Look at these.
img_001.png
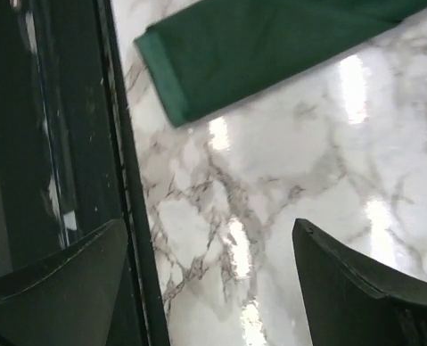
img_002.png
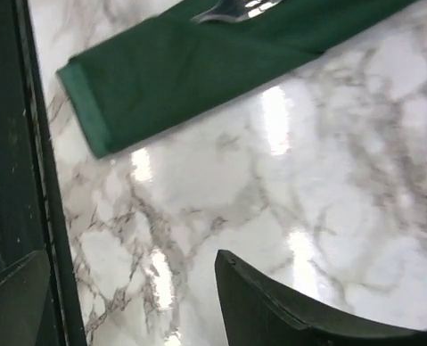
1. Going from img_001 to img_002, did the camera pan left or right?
Right.
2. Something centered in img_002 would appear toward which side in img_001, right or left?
Right.
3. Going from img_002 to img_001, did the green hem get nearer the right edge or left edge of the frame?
Right edge.
